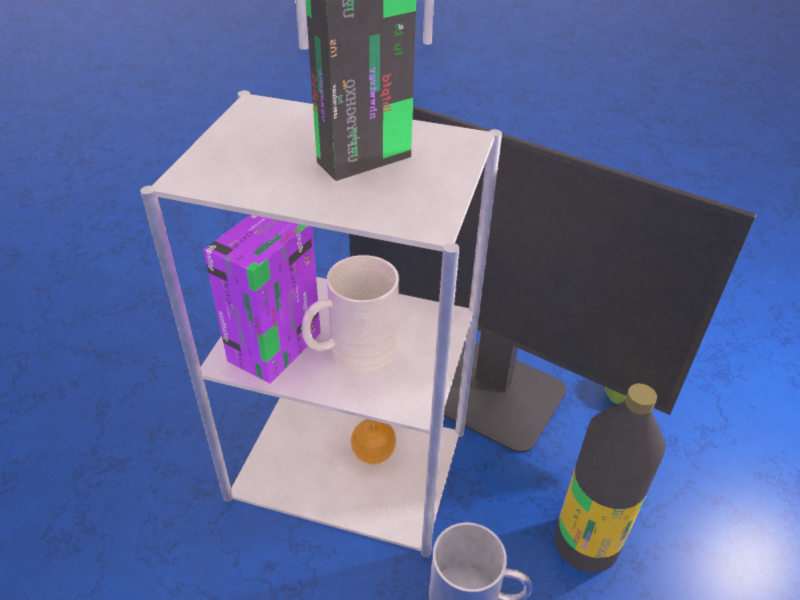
Query: how far away is the monitor at column 575, row 283 from the box at column 263, row 292
Measure in centimetres.
Result: approximately 41.9 centimetres
Query: In terms of distance to the camera, which is greater: the monitor at column 575, row 283 or the box at column 263, row 292?
Result: the monitor
Query: Which of the two, pixel column 505, row 426 or the mug at column 359, row 320, is further from the camera?
Result: pixel column 505, row 426
Query: Check the photo: how much farther is pixel column 424, row 445 than pixel column 588, row 576 (centimetres)?
Result: approximately 14.3 centimetres
Query: Pixel column 528, row 590 nearer to the lens than pixel column 165, row 166? (yes/no)
Result: yes
Query: How far off is pixel column 524, row 355 from whoever took this picture (centimetres)?
Result: approximately 123.7 centimetres
Query: Has pixel column 434, row 565 got more than 30 centimetres of space between it and the camera? (yes/no)
Result: yes
Query: Taking depth into account, what's the distance between the mug at column 359, row 320 and pixel column 424, row 445 (centimetres)?
Result: approximately 36.3 centimetres
